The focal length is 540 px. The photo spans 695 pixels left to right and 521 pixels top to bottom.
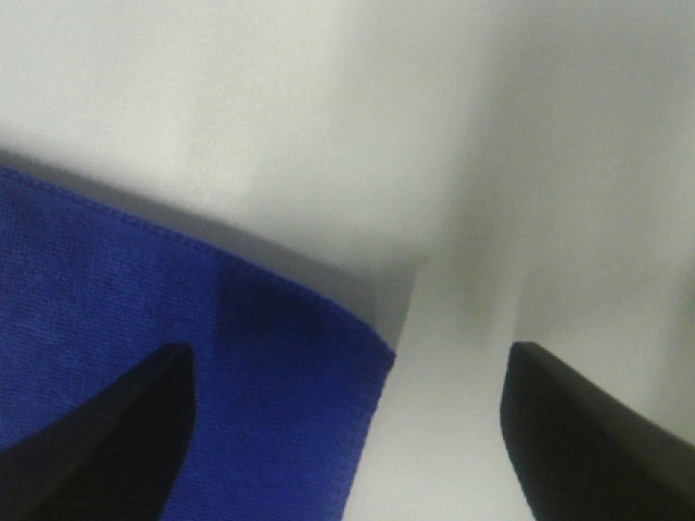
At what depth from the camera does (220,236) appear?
0.465 ft

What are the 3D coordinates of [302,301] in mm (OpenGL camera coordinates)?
(-12, -16, -142)

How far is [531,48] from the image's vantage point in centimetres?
13.3

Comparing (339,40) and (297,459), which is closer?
(339,40)

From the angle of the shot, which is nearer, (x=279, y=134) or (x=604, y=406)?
(x=604, y=406)

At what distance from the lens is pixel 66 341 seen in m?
0.145

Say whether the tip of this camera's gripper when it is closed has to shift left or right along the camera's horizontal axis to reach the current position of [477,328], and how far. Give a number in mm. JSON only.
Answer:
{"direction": "right", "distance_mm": 35}

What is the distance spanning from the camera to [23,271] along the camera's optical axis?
5.59 inches

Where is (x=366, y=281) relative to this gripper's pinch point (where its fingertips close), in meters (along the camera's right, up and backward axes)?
(0.005, 0.021, -0.024)

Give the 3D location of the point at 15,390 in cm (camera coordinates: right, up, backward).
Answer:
(-9.0, -4.0, -14.8)

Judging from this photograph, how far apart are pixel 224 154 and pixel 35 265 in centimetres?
5.7

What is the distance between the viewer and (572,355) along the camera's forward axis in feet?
0.485

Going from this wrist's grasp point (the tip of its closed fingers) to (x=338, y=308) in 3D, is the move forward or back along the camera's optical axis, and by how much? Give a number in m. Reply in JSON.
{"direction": "forward", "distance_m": 0.023}

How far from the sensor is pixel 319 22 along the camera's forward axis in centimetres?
13.2

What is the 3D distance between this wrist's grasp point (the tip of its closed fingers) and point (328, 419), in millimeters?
35

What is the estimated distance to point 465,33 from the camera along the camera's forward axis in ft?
0.434

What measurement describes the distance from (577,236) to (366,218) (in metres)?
0.055

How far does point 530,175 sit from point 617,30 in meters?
0.039

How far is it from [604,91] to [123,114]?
0.119 metres

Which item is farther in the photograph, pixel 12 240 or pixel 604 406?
pixel 12 240

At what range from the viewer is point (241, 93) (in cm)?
13.4

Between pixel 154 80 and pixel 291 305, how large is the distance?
65 millimetres

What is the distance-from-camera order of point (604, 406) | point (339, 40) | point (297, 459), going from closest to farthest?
point (604, 406), point (339, 40), point (297, 459)

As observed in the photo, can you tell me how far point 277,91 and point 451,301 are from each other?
70mm

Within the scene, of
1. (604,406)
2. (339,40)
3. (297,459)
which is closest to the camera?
(604,406)

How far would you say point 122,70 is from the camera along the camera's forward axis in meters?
0.133

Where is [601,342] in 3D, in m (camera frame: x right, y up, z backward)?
(0.068, -0.027, -0.147)
